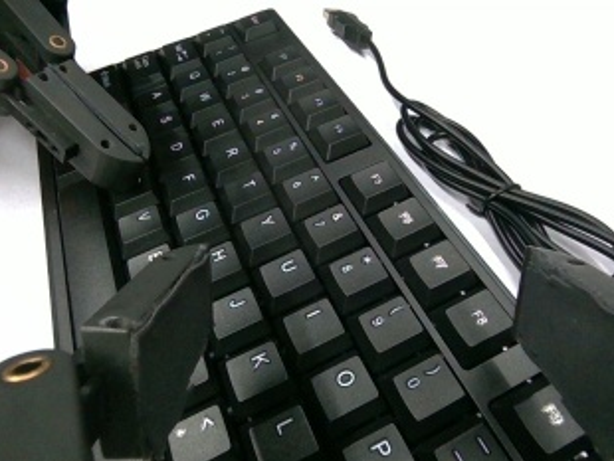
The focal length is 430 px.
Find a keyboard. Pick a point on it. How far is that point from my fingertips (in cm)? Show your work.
Where the fingertips would meet: pixel (354, 262), depth ≈ 11.2 cm
Keyboard: pixel (365, 374), depth ≈ 11.2 cm
Ahead = object depth - fingertip depth = 11.2 - 11.2 = 0.0 cm
Right of the fingertips ≈ 0.3 cm
Down from the fingertips ≈ 2.9 cm
Total distance = √(ahead² + right² + down²) = √(0.0² + 0.3² + 2.9²) = 2.9 cm
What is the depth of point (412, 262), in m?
0.128
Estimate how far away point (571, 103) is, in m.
0.194
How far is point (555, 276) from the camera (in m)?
0.081
